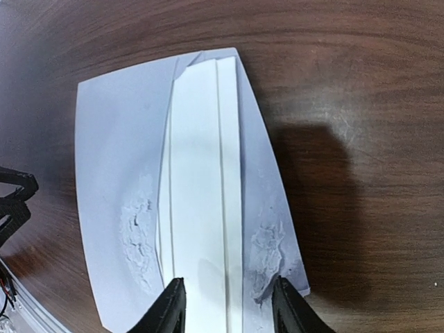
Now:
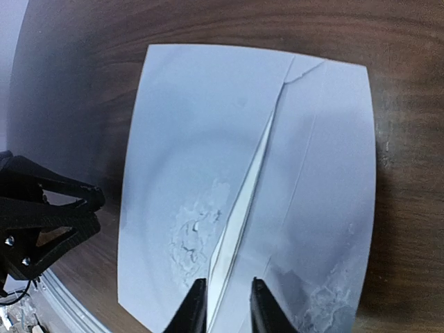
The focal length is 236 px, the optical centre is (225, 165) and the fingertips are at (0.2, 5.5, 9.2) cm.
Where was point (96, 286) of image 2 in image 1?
[74, 304]
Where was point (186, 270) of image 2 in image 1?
[140, 266]
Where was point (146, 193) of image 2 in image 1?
[94, 205]
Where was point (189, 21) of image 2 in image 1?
[113, 53]
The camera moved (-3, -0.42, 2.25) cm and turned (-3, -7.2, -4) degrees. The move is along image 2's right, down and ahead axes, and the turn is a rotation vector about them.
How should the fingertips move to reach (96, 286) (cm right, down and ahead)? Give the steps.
Match in image 1: (74, 304)
Lens distortion: too large to triangulate
Depth ≈ 20.6 cm
Right of the camera ≈ -14.0 cm
Down from the camera ≈ 13.2 cm
From the fingertips = (right, down, depth) - fingertips = (-14.0, 13.2, 20.6) - (0.2, 5.5, 9.2) = (-14.2, 7.7, 11.4) cm
Would the fingertips close on that exact spot? no
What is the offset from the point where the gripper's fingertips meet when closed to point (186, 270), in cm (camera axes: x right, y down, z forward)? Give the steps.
Match in image 1: (140, 266)
Lens distortion: too large to triangulate
Depth ≈ 13.5 cm
Right of the camera ≈ -2.4 cm
Down from the camera ≈ 6.5 cm
From the fingertips = (right, down, depth) - fingertips = (-2.4, 6.5, 13.5) - (0.2, 5.5, 9.2) = (-2.6, 1.0, 4.3) cm
Would the fingertips close on that exact spot? no
